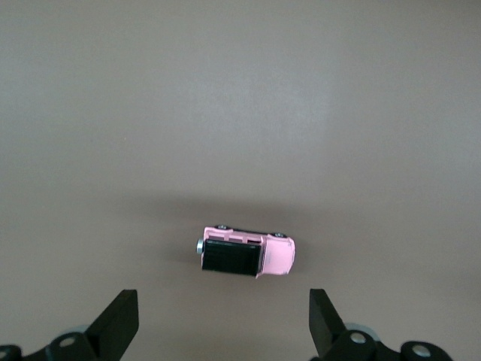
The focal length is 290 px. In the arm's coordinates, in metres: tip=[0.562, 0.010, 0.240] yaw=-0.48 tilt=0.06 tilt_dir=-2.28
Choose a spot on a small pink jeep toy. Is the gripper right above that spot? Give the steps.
Small pink jeep toy: pixel (231, 251)
Spot straight below the gripper: (237, 203)
Offset right in the image ≈ -0.009 m
Offset up in the image ≈ -0.051 m
Image right, in the arm's axes = (cos(yaw), sin(yaw)) = (cos(-0.48), sin(-0.48)) = (0.887, -0.462)
Image up, in the arm's axes = (-sin(yaw), cos(yaw)) = (0.462, 0.887)
Move = offset right × image right + offset up × image up = -0.009 × (0.887, -0.462) + (-0.051) × (0.462, 0.887) = (-0.032, -0.041) m
Goal = tip + move = (0.562, 0.010) + (-0.032, -0.041) = (0.530, -0.031) m
Distance to move = √((-0.032)² + (-0.041)²) = 0.052 m
Lined up (within 0.02 m)? 0.052 ≥ 0.02, so no
